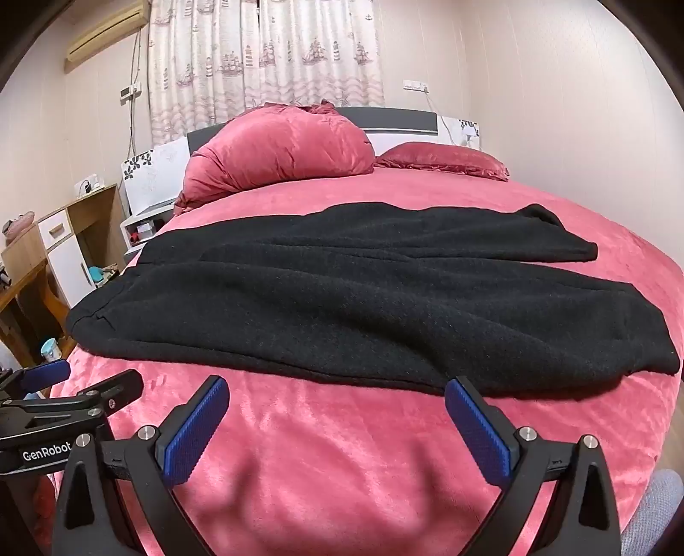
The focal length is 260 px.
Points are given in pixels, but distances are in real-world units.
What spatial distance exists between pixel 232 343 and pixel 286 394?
0.203ft

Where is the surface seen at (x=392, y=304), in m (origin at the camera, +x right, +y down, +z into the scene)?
(0.040, 0.005, 0.186)

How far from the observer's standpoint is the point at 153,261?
0.395 m

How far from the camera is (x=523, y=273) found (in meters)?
0.274

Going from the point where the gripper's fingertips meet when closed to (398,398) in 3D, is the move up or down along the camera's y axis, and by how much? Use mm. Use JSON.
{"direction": "down", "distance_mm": 37}

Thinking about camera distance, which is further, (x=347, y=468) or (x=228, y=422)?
(x=228, y=422)

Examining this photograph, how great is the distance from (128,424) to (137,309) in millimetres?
142

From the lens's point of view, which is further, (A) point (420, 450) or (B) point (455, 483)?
(A) point (420, 450)

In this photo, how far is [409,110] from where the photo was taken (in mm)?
1648

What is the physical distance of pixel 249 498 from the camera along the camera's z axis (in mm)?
127

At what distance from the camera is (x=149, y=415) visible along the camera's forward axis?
0.570ft

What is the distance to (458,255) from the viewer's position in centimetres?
32.0

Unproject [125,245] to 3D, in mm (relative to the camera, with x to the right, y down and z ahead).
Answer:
(-1683, -418, 1575)

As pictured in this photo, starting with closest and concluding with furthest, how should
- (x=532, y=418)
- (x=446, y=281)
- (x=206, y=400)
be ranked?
(x=206, y=400), (x=532, y=418), (x=446, y=281)

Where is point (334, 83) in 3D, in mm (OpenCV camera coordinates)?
(-17, -1556, 1441)

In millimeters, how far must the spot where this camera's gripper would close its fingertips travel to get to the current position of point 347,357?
64

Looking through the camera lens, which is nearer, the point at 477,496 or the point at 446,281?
the point at 477,496

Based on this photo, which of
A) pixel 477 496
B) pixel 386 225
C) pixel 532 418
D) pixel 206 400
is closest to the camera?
pixel 206 400

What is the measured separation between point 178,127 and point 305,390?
6.532ft

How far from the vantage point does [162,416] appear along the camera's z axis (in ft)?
0.571

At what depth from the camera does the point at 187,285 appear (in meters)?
0.261

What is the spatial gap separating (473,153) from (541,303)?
124.8cm

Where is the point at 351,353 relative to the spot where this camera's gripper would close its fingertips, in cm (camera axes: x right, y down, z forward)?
(1.0, 0.5, 6.4)

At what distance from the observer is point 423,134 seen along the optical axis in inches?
69.55

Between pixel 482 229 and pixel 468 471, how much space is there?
1.175 feet

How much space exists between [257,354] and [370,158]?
1087 mm

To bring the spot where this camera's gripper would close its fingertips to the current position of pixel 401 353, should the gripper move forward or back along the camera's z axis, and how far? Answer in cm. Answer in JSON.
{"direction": "forward", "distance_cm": 5.6}
